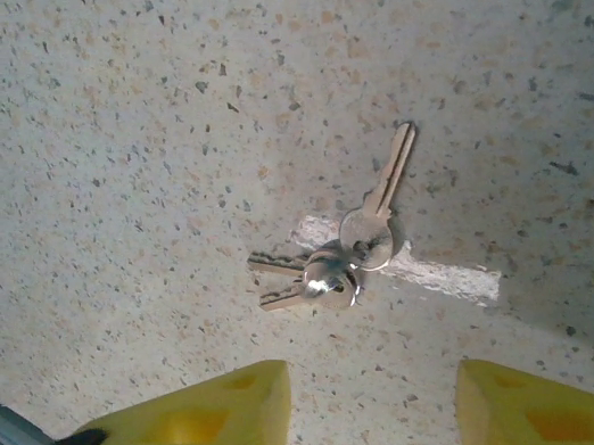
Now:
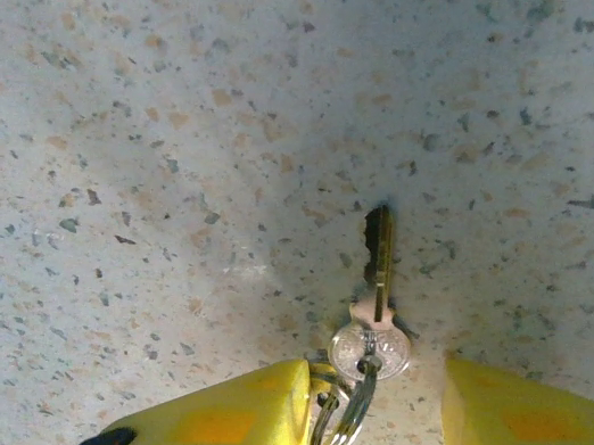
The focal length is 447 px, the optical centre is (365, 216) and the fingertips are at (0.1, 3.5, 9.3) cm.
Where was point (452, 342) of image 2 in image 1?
[435, 257]
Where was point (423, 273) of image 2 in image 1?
[428, 192]
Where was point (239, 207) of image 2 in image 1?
[315, 103]
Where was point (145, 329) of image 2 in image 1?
[224, 181]
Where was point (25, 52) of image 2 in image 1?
out of view
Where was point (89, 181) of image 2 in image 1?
[223, 57]
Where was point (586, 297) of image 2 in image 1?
[547, 249]
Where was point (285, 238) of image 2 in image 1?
[339, 135]
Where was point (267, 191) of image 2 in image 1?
[337, 96]
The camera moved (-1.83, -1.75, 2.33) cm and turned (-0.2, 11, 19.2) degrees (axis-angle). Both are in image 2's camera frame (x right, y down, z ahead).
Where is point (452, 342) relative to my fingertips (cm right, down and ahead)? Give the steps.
In image 1: (435, 257)
Lens distortion: small
Corrected for the turn = (435, 257) rotated by (0.2, -11, -19.2) degrees = (359, 244)
Disparity in y = 244 - 342 = -98 px
Pixels from centre = 244 - 216 = 28 px
Depth = (focal length · move down - pixels from centre · move ahead) / disparity = (447 · (-1.75) - 28 · 2.33) / (-98) = (-782.25 - 65.24) / (-98) = -847.49 / (-98) = 8.6 cm
Right of the camera = (x - centre x) · depth / focal length = (452 - 365) · 8.6 / 447 = 1.7 cm
Down from the camera = (y - centre y) · depth / focal length = (342 - 216) · 8.6 / 447 = 2.4 cm
Offset = (right, down, depth) - fingertips = (1.7, 2.4, 8.6) - (0.1, 3.5, 9.3) = (1.6, -1.1, -0.7) cm
Between the fingers? maybe
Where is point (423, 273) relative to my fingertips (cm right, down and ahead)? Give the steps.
In image 1: (428, 192)
Lens distortion: small
Corrected for the turn = (428, 192) rotated by (0.2, -11, -19.2) degrees = (332, 186)
Disparity in x = 332 - 423 = -91 px
Pixels from centre = 332 - 365 = -33 px
Depth = (focal length · move right - pixels from centre · move ahead) / disparity = (447 · (-1.83) - (-33) · 2.33) / (-91) = (-818.01 - (-76.89)) / (-91) = -741.12 / (-91) = 8.1 cm
Right of the camera = (x - centre x) · depth / focal length = (423 - 365) · 8.1 / 447 = 1.1 cm
Down from the camera = (y - centre y) · depth / focal length = (273 - 216) · 8.1 / 447 = 1.0 cm
Offset = (right, down, depth) - fingertips = (1.1, 1.0, 8.1) - (0.1, 3.5, 9.3) = (1.0, -2.5, -1.2) cm
Between the fingers? no
